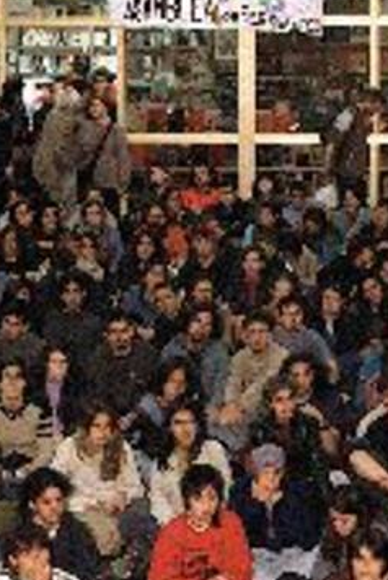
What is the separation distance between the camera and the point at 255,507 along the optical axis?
1172 centimetres

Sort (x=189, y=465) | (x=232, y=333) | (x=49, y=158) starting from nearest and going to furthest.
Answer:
(x=189, y=465)
(x=232, y=333)
(x=49, y=158)

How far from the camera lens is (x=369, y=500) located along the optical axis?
1085cm

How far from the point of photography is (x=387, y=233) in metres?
16.1

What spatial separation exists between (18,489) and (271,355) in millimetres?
2108

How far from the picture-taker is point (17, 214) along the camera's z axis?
16.3 meters

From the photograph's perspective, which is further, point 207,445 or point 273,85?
point 273,85

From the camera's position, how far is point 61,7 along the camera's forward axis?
2053cm

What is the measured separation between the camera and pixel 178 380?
1276 centimetres

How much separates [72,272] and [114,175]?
2970 mm

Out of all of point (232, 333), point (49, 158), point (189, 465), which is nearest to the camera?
point (189, 465)

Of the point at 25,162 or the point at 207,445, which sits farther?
the point at 25,162

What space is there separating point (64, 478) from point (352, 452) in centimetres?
210

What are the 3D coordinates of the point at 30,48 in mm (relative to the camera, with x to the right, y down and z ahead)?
(-1371, -2024, 20464)

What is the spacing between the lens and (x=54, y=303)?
1476cm

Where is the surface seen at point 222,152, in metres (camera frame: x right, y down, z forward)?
(0.24, -1.14, 20.27)

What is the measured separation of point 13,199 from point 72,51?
3.64 m

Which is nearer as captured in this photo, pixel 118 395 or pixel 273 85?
pixel 118 395

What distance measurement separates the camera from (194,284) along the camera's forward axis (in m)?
14.7

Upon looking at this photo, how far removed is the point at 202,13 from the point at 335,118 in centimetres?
191

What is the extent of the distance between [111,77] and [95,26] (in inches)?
24.1

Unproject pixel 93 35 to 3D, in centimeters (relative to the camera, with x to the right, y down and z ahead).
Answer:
(-84, -214, 2056)

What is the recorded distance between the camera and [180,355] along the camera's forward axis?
13388mm
